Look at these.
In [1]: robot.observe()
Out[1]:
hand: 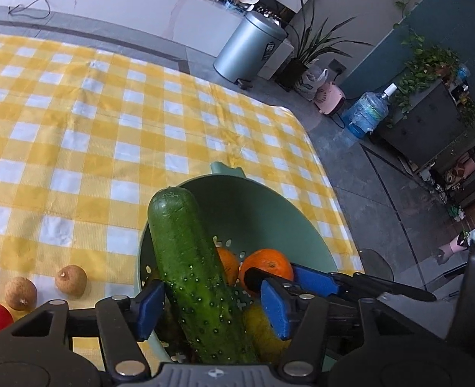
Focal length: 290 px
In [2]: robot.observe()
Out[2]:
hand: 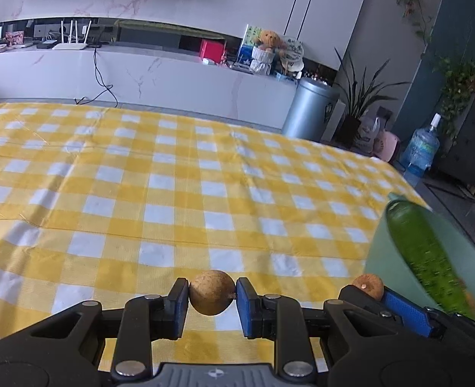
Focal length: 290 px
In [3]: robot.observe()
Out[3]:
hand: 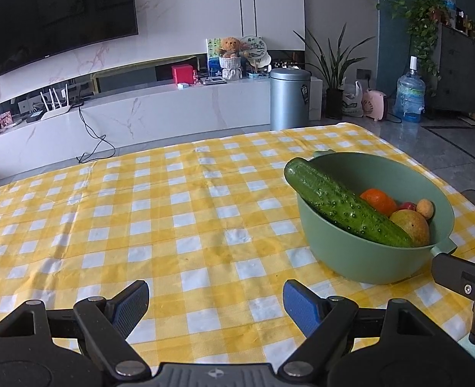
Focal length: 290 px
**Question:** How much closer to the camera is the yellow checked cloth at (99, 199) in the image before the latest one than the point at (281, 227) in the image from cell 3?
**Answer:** 10.2 cm

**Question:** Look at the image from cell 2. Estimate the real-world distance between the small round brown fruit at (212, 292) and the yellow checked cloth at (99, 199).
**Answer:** 19.7 cm

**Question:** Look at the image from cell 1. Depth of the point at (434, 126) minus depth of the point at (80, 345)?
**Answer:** 228.7 cm

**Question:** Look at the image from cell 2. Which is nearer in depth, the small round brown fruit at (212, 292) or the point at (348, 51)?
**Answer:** the small round brown fruit at (212, 292)

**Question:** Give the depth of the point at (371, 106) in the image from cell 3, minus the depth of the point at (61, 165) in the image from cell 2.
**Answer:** 176.3 cm

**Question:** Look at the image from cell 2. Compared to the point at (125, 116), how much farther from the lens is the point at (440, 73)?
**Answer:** 154.1 cm

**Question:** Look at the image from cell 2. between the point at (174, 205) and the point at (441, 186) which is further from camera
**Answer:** the point at (441, 186)

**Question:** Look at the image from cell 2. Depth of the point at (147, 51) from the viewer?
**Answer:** 148.3 cm

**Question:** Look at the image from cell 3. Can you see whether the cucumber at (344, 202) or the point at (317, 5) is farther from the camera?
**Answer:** the point at (317, 5)

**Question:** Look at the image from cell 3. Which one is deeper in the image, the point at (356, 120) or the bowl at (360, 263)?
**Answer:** the point at (356, 120)

